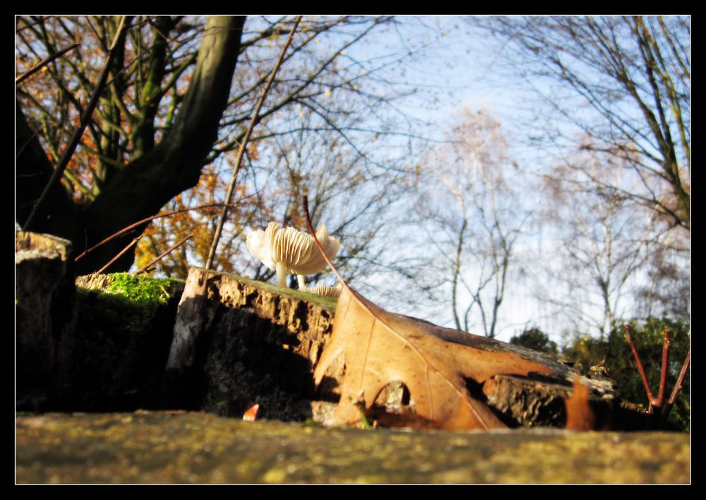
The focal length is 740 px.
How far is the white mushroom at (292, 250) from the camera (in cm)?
46.7
